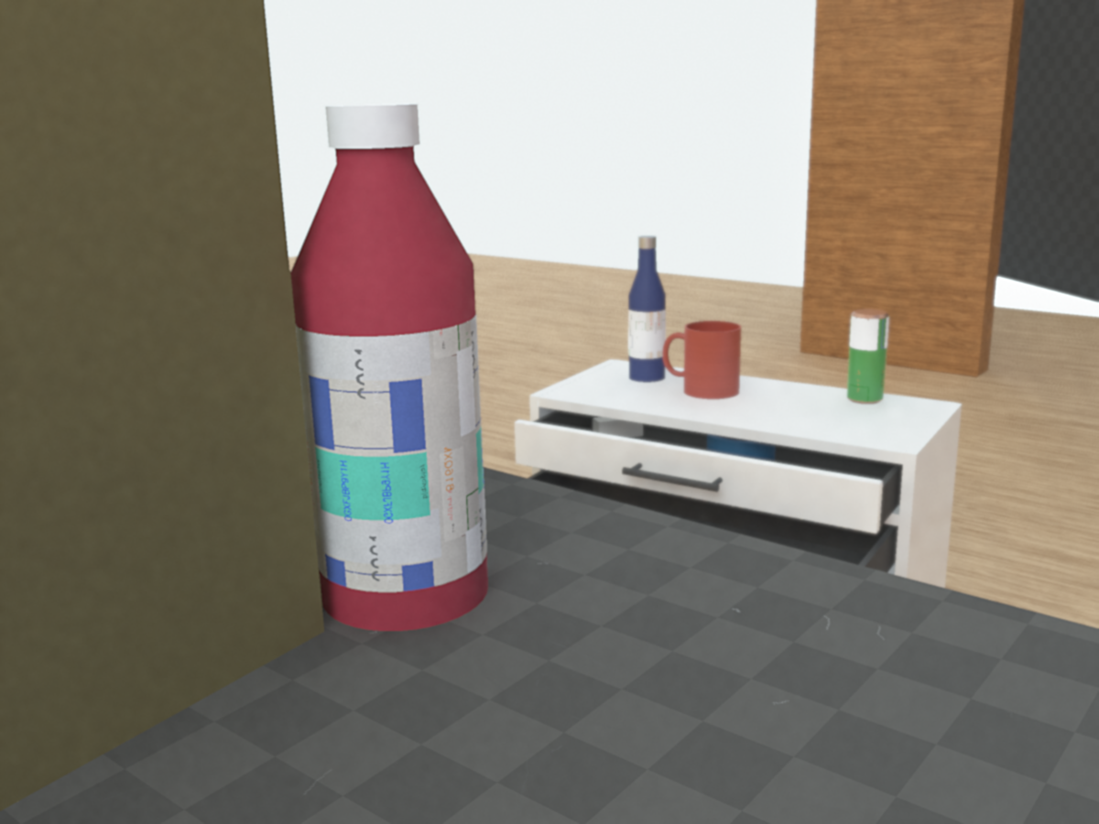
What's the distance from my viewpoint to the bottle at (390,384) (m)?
0.344m
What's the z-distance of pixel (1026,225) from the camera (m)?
4.811m
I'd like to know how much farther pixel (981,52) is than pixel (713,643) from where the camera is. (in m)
2.760m
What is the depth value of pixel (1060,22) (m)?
4.486m
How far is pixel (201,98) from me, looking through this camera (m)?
0.299m
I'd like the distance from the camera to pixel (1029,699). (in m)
0.320m
